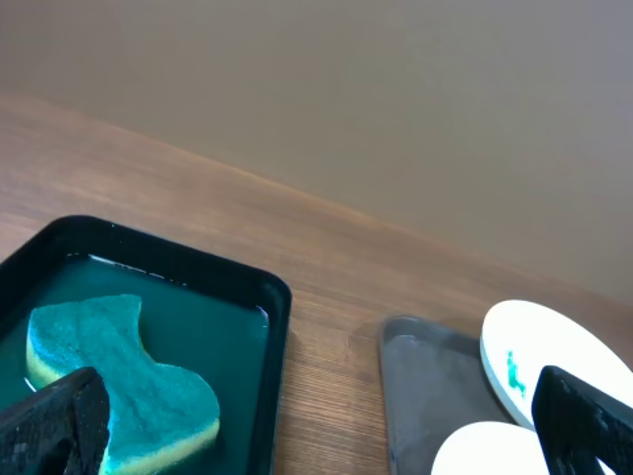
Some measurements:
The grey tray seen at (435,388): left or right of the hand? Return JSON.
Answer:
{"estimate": "right"}
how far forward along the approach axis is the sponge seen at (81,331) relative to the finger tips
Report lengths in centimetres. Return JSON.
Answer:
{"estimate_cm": 12.7}
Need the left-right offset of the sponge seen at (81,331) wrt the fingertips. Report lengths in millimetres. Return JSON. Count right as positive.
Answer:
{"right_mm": -139}
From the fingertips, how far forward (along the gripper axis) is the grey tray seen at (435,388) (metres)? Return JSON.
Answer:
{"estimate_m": 0.201}
